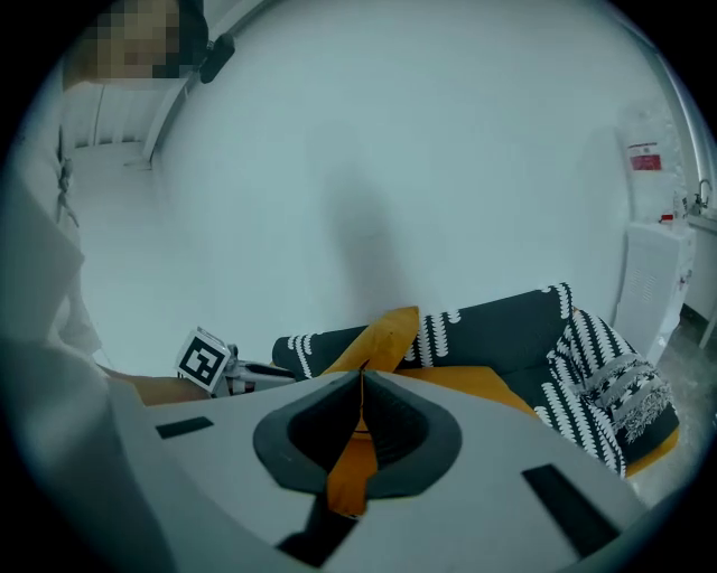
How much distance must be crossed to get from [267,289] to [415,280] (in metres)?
0.780

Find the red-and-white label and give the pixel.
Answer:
(644,158)

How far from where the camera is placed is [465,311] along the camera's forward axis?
0.599m

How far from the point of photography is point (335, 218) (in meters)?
0.635

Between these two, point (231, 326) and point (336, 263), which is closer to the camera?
point (336, 263)

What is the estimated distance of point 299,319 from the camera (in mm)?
892

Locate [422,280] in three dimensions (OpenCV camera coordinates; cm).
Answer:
(24.2, -2.5, 62.5)

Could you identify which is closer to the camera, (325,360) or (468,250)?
(468,250)

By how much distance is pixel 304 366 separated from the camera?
90.7 cm

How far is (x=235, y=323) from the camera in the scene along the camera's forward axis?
112.8 centimetres

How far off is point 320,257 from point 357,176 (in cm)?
36.1

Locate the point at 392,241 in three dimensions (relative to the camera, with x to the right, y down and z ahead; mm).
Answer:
(121, -169, 605)

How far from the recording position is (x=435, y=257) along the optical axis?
58.1 cm

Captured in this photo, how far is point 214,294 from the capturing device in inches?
43.87

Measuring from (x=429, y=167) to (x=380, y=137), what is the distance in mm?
202

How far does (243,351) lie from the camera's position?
48.26 inches

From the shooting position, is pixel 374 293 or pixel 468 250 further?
pixel 374 293

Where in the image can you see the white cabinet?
(651,266)

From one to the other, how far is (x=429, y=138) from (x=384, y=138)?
152 mm
